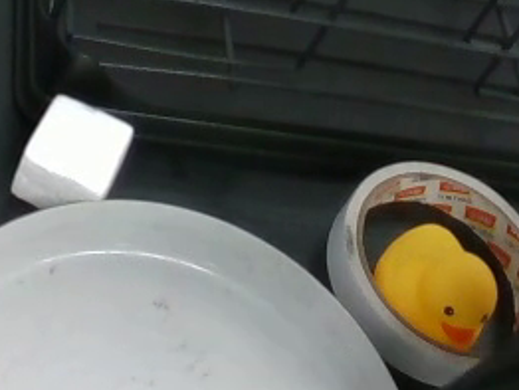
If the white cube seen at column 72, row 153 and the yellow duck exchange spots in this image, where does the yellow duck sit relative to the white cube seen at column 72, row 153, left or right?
left

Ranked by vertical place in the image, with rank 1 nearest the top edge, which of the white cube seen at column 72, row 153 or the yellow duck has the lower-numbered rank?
the white cube

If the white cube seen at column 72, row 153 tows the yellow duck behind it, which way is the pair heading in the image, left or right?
left

